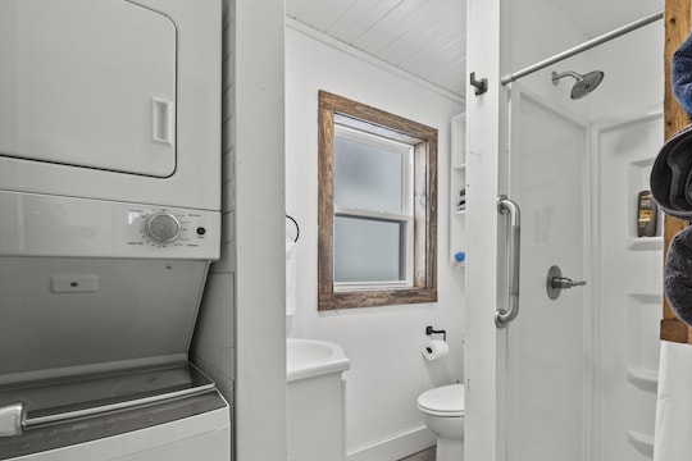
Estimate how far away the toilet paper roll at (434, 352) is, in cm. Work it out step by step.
Edge pixels: (423, 351), (449, 351)
True size ~ 16.5 cm
Apparent size = 449 - 423 = 26 px
Focal length ~ 370 px
Depth = focal length * true size / apparent size = 370 * 16.5 / 26 = 234.8 cm
